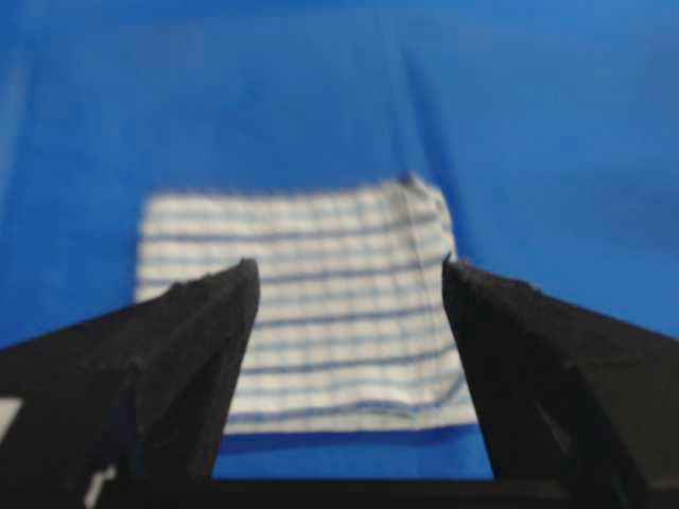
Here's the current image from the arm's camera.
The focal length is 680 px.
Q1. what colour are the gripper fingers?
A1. black

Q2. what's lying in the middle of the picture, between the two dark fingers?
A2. a striped cloth

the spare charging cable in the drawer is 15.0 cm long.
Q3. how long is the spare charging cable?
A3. it's 15.0 cm long.

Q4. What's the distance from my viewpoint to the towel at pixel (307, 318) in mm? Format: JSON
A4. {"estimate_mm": 363}

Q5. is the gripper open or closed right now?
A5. the gripper is open.

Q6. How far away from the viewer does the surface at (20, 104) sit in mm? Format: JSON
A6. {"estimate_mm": 473}

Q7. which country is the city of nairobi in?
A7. kenya

